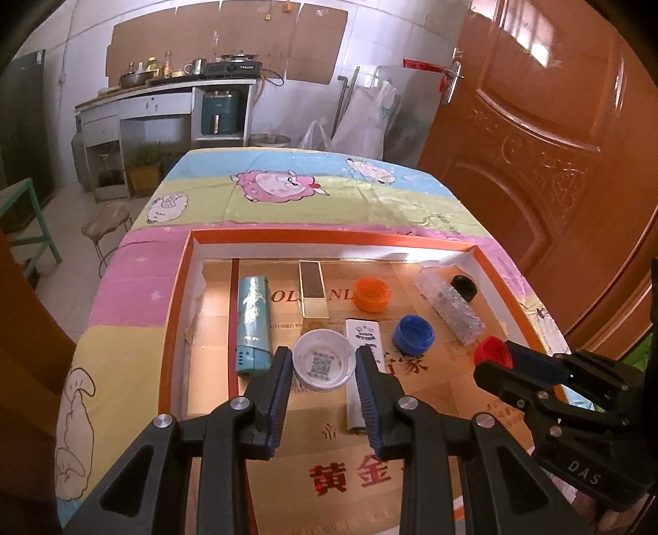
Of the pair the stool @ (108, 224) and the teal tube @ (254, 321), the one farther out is the stool.
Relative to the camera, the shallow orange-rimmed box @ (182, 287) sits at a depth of 158 millimeters.
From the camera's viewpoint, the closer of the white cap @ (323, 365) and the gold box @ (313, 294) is the white cap.
